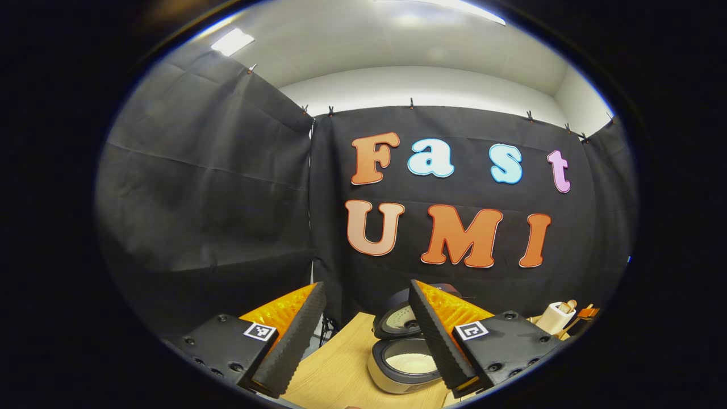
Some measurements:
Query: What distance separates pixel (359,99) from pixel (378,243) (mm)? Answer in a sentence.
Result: The segment joining pixel (359,99) and pixel (378,243) has a length of 1081 millimetres.
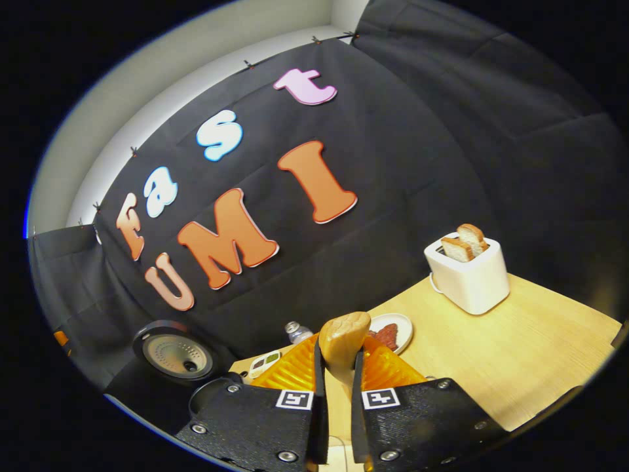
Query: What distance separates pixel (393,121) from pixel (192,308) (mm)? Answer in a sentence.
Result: The segment joining pixel (393,121) and pixel (192,308) has a length of 1237 millimetres.
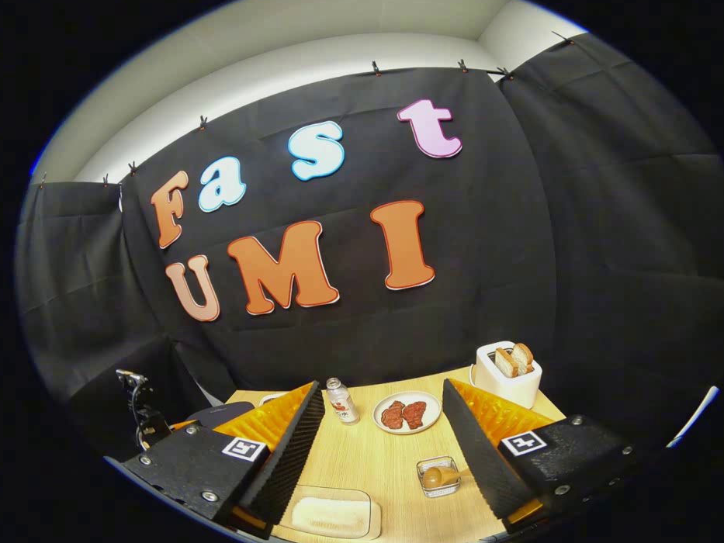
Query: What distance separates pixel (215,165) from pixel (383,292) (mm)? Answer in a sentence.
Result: The segment joining pixel (215,165) and pixel (383,292) has a length of 843 millimetres.
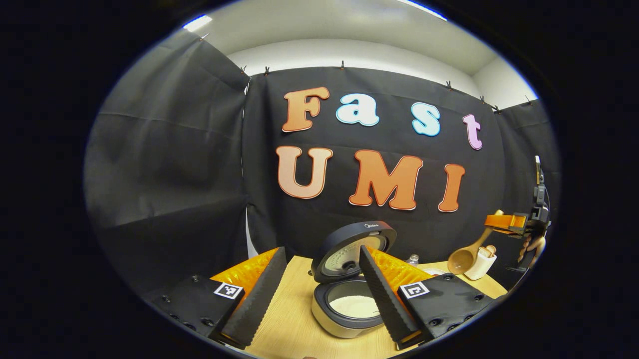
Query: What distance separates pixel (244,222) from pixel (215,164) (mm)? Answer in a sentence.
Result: The segment joining pixel (244,222) and pixel (215,164) has a length of 455 millimetres.
